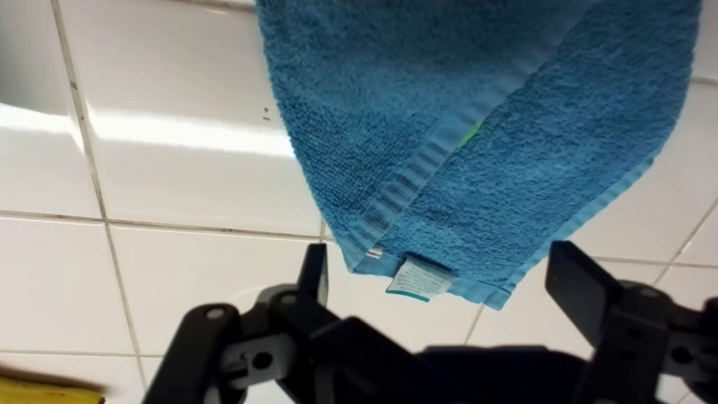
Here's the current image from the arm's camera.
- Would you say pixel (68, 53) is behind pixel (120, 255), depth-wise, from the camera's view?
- no
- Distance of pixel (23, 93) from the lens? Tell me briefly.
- The depth is 17.5 centimeters.
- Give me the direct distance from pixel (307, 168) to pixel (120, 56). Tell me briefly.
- It comes to 8.8 centimeters.
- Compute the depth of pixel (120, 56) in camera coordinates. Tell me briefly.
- I'd say 16.9 centimeters.
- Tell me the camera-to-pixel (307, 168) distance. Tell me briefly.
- I'd say 18.9 centimeters.
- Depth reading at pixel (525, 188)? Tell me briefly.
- It's roughly 21.0 centimeters from the lens.
